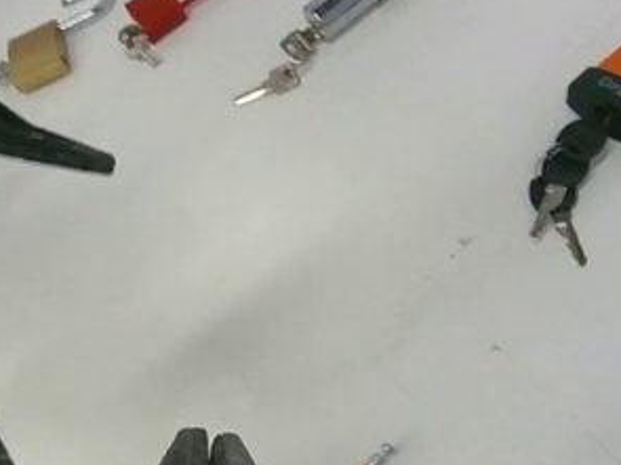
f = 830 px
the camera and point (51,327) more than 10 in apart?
yes
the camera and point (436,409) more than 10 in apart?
yes
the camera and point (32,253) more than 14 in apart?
yes
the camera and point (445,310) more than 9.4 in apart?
yes
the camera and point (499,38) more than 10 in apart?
yes
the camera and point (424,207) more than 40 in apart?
no
